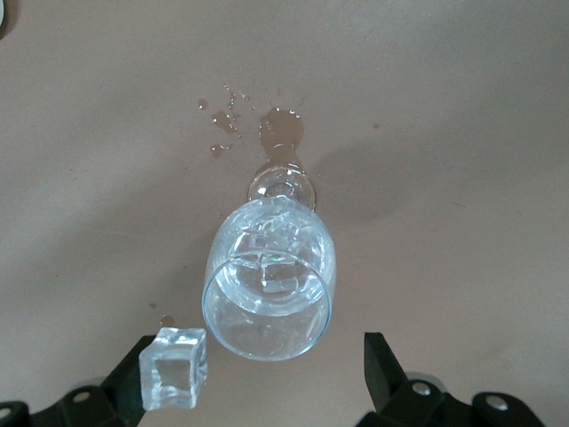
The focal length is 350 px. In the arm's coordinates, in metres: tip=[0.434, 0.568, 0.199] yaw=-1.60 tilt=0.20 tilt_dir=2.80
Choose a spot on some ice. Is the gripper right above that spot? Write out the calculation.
Ice: at (172, 364)
Spot straight below the gripper: (269, 306)
Error right in the image ~ -0.032 m
Error up in the image ~ 0.009 m (measured parallel to the ground, though from here the point appears below the landing spot)
Image right, in the arm's axes = (cos(yaw), sin(yaw)) = (cos(-1.60), sin(-1.60)) = (-0.029, -1.000)
Image up, in the arm's axes = (-sin(yaw), cos(yaw)) = (1.000, -0.029)
Move = error right * image right + error up * image up = -0.032 * (-0.029, -1.000) + 0.009 * (1.000, -0.029) = (0.010, 0.032) m
Goal = tip + move = (0.434, 0.568) + (0.010, 0.032) = (0.444, 0.600) m
Distance to move = sqrt(0.010**2 + 0.032**2) = 0.034 m
Lined up (within 0.02 m)? 0.034 >= 0.02, so no
